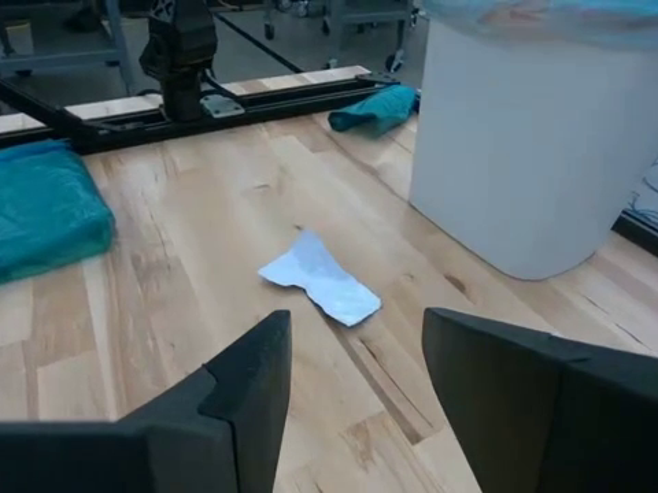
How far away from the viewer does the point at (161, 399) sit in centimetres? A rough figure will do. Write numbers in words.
Six centimetres.

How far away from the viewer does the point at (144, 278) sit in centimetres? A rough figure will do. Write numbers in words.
Forty-one centimetres.

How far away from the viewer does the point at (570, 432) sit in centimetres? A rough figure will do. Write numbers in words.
Six centimetres.

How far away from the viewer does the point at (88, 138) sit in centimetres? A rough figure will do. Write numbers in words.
Fifty-eight centimetres.

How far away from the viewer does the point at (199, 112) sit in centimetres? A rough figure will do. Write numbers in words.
Sixty-four centimetres.

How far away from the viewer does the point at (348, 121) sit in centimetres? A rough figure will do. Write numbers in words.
Sixty-eight centimetres.

